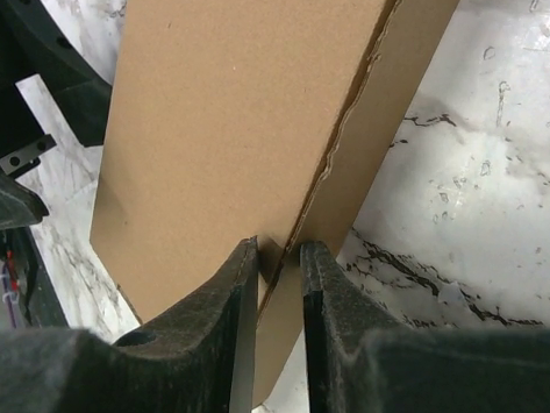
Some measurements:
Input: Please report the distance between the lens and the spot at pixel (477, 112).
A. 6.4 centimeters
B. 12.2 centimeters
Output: B.
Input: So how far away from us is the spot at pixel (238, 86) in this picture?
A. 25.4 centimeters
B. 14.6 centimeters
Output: B.
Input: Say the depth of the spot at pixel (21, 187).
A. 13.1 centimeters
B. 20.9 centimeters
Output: B.
